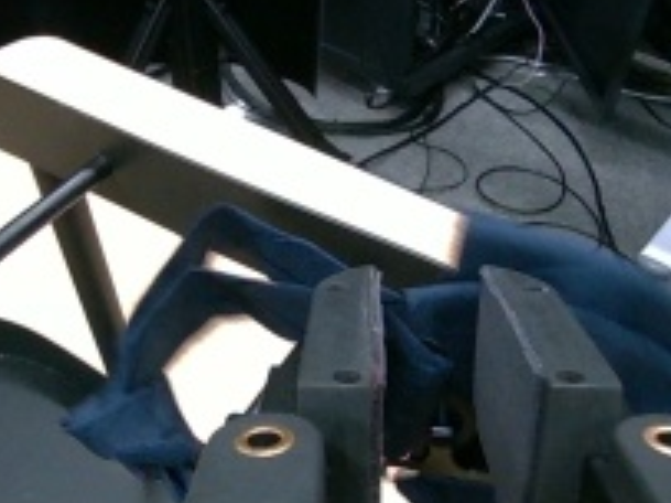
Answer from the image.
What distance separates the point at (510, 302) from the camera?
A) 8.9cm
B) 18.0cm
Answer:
A) 8.9cm
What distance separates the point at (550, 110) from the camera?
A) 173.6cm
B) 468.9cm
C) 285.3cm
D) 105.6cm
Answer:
A) 173.6cm
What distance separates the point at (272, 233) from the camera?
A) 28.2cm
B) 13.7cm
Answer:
B) 13.7cm
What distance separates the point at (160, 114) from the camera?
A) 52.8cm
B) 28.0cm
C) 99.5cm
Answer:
A) 52.8cm
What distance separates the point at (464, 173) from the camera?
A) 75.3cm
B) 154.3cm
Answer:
B) 154.3cm
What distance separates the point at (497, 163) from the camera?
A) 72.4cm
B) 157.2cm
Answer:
B) 157.2cm
